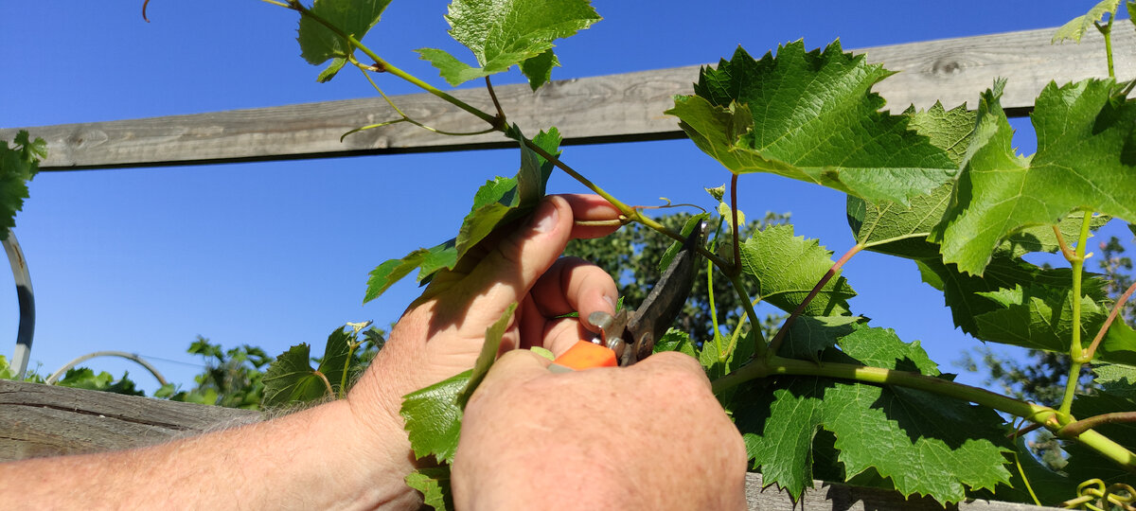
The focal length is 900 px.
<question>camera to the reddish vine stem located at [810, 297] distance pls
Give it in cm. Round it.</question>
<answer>about 50 cm</answer>
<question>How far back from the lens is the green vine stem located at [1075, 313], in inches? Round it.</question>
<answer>about 17 in</answer>
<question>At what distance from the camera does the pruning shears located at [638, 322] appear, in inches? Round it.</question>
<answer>about 19 in</answer>
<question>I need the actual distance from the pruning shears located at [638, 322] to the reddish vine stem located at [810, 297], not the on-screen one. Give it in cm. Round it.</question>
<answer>about 10 cm</answer>
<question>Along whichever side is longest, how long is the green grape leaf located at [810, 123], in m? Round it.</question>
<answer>about 0.14 m</answer>
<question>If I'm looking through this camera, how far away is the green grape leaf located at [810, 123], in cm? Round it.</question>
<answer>about 43 cm</answer>
